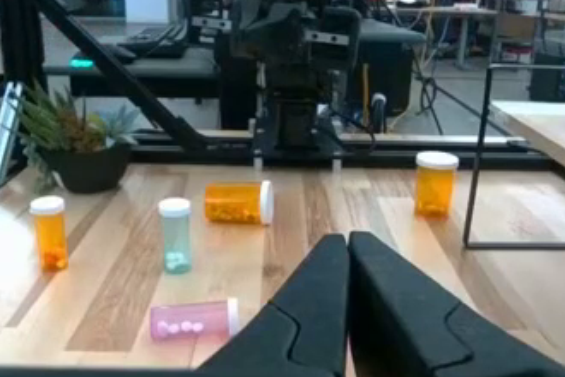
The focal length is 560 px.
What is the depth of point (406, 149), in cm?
85.2
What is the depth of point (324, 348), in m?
0.063
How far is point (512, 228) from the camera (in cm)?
62.4
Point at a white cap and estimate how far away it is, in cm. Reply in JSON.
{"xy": [172, 209], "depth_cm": 50.5}
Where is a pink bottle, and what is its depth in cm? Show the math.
Pixel: (197, 319)
Endpoints: (149, 322), (238, 317)
Apparent size = √((238 - 149)² + (322 - 317)²) = 89 px
True size ≈ 6.8 cm
Distance = focal length × true size / apparent size = 560 × 6.8 / 89 = 42.8 cm
